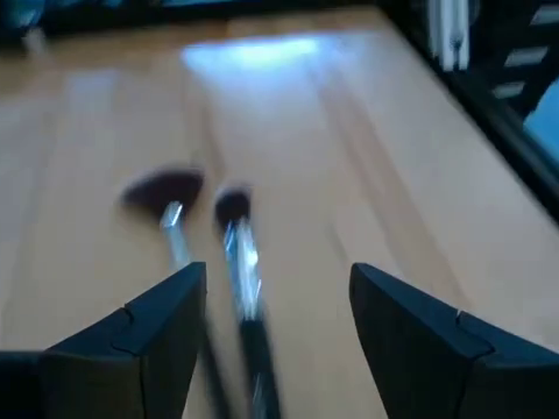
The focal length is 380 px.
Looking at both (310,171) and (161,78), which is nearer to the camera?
(310,171)

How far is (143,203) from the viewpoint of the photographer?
20.4 centimetres

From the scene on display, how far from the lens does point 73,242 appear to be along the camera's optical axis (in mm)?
187

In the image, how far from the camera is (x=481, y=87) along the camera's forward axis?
27.4 cm

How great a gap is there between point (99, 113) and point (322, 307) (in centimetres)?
19.6

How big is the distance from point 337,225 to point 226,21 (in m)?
0.230

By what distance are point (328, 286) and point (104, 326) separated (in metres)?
0.129

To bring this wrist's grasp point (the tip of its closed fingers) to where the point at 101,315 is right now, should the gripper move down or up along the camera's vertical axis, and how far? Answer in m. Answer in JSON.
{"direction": "down", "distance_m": 0.028}

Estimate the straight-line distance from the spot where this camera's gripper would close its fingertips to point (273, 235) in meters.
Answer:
0.086

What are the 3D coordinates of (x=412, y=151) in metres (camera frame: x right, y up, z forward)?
(0.081, 0.035, 0.239)

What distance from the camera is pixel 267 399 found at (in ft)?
0.486

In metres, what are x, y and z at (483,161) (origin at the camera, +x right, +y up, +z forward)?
(0.122, 0.029, 0.237)

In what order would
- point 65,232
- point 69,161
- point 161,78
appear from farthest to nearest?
point 161,78
point 69,161
point 65,232

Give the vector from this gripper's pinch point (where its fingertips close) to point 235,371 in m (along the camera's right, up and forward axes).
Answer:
(-0.019, -0.047, 0.044)

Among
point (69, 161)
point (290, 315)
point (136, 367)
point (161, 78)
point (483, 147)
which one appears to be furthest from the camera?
point (161, 78)

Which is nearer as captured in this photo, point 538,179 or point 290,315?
point 290,315

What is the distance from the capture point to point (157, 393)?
52 mm

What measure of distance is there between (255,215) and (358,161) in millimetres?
74

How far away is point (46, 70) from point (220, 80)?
13.8 centimetres

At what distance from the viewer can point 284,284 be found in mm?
179

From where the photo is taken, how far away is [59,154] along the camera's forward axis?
0.738 feet

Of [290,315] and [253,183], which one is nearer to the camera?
[290,315]

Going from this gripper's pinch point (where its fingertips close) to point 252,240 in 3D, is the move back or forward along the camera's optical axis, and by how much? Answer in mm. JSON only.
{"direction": "forward", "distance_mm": 84}

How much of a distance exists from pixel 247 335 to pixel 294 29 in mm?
267

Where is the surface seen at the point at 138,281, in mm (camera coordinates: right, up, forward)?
(-68, -34, 176)

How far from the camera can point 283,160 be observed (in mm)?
230

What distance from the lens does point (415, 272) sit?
0.187 meters
